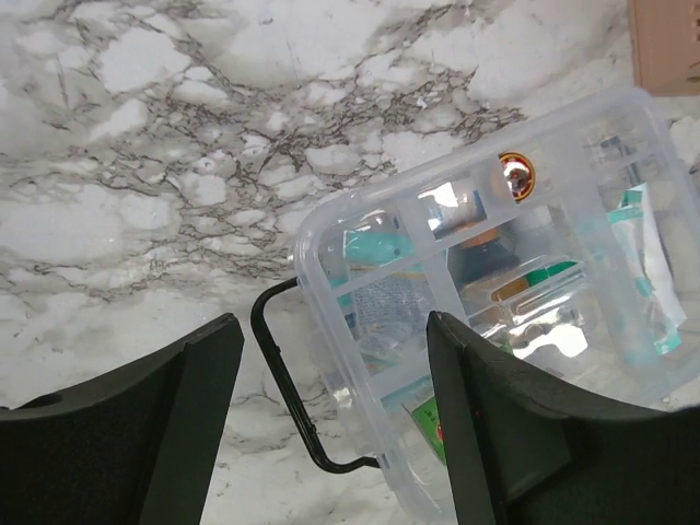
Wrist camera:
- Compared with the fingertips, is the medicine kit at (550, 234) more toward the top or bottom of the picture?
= top
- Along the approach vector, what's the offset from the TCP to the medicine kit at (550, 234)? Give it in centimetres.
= 7.2
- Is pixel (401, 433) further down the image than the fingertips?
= yes
